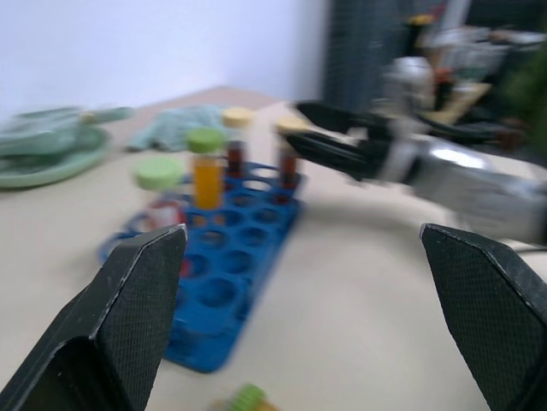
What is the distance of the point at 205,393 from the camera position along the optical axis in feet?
0.734

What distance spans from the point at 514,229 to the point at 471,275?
0.901ft

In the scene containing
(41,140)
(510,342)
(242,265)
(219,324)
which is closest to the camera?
(510,342)

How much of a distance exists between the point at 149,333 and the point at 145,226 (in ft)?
0.835

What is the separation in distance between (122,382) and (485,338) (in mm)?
75

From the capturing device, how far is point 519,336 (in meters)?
0.063

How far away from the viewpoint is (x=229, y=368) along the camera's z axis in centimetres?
24.0

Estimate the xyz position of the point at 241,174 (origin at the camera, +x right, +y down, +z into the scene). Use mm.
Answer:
(-37, -39, 391)

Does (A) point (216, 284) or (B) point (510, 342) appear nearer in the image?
(B) point (510, 342)

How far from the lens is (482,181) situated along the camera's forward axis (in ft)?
0.979

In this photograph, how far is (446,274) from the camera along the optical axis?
8.8 centimetres

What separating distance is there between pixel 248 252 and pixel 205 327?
0.259ft

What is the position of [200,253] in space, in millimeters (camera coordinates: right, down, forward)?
(-61, 39, 282)

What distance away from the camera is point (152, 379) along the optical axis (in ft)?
0.240

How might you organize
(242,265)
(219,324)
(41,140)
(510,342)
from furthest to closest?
(41,140) → (242,265) → (219,324) → (510,342)

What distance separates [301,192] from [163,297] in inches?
14.87

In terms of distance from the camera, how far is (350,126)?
1.197 feet

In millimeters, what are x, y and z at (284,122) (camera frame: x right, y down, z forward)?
(11, -85, 338)

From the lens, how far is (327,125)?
0.376 m

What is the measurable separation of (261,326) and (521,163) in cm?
56.0

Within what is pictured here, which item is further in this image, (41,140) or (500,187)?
(41,140)

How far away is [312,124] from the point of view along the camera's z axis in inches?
15.03

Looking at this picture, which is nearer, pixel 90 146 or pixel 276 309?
pixel 276 309
